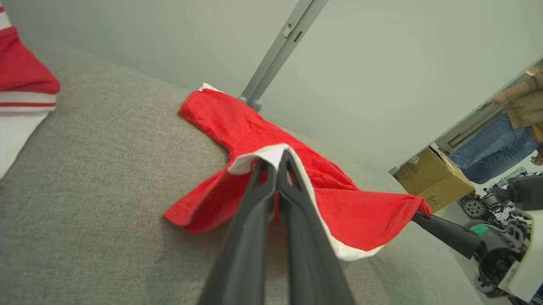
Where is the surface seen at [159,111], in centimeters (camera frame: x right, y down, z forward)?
(-13.0, -4.7, 25.5)

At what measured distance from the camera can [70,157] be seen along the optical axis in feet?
0.548

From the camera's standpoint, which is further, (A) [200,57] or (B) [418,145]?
(B) [418,145]

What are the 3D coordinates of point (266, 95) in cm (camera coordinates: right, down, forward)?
(-1.6, -18.4, 71.9)

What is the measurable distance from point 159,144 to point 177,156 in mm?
21

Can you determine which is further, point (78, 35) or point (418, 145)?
point (418, 145)

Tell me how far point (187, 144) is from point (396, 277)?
0.335 meters

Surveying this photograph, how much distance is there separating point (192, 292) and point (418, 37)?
826 mm

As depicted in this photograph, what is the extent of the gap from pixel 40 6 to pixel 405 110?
1.101 metres

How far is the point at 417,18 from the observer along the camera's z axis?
0.607 metres

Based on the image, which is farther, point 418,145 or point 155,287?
point 418,145

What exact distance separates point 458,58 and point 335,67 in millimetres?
435

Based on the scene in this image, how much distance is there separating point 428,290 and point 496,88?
947 millimetres

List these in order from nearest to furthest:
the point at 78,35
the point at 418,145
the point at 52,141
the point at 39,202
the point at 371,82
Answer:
the point at 39,202 < the point at 52,141 < the point at 78,35 < the point at 371,82 < the point at 418,145

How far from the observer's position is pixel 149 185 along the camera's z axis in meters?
0.190

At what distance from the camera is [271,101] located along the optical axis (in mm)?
737

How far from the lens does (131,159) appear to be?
19.6 cm

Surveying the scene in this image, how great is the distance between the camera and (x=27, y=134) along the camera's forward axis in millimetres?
153

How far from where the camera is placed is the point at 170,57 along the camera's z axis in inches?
22.72

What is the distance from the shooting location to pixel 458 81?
2.616ft

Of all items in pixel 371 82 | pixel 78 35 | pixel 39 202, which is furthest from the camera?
pixel 371 82

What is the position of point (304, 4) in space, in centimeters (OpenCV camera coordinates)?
(8.4, -37.2, 54.3)

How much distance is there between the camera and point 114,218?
159 mm
